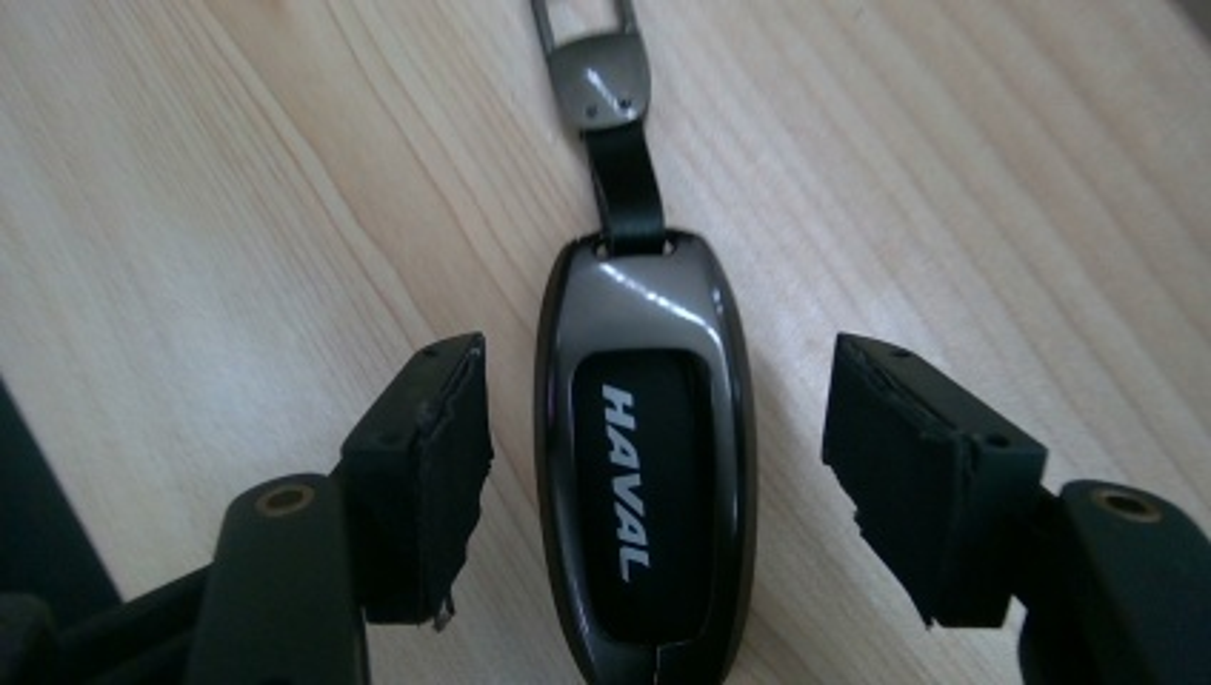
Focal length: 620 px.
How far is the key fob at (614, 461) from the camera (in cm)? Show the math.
Physical size ≈ 4.0 cm
Edge pixels: (537, 467), (754, 452)
Apparent size = sqrt((754 - 537)^2 + (467 - 452)^2) = 218 px
Depth = focal length * physical size / apparent size = 620 * 4.0 / 218 = 11.4 cm
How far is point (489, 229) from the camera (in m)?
0.136
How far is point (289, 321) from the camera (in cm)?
13.7
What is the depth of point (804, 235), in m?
0.131
